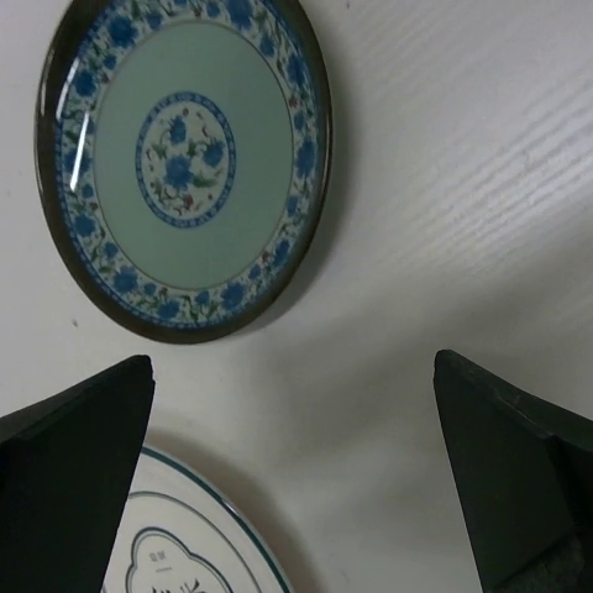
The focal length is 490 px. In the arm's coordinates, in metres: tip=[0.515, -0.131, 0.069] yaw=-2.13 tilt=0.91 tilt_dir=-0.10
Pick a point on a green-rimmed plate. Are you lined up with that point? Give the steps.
Green-rimmed plate: at (185, 111)
Spot straight below the gripper: (343, 344)
Error right in the image: about -0.064 m
Error up in the image: about 0.091 m
Image right, in the arm's axes = (cos(yaw), sin(yaw)) = (cos(-2.13), sin(-2.13)) = (-0.531, -0.848)
Image up, in the arm's axes = (-sin(yaw), cos(yaw)) = (0.848, -0.531)
Move = error right * image right + error up * image up = -0.064 * (-0.531, -0.848) + 0.091 * (0.848, -0.531) = (0.111, 0.006) m
Goal = tip + move = (0.515, -0.131) + (0.111, 0.006) = (0.626, -0.125) m
Distance to move = sqrt(0.111^2 + 0.006^2) = 0.111 m
Lined up (within 0.02 m)? 0.111 >= 0.02, so no
